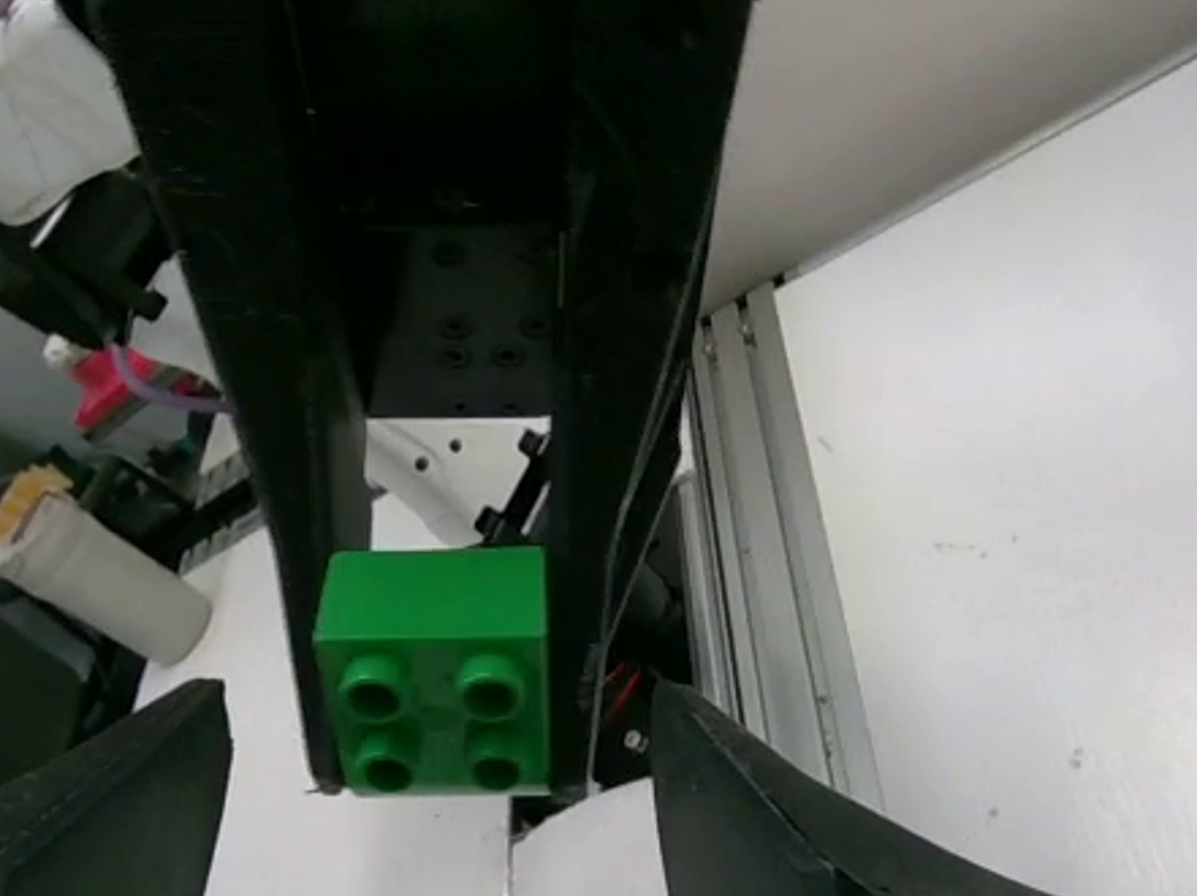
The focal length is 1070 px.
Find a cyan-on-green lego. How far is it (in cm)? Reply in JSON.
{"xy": [432, 655], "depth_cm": 14.6}
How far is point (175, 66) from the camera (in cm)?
13.5
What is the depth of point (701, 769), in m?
0.113
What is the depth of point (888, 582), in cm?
54.7
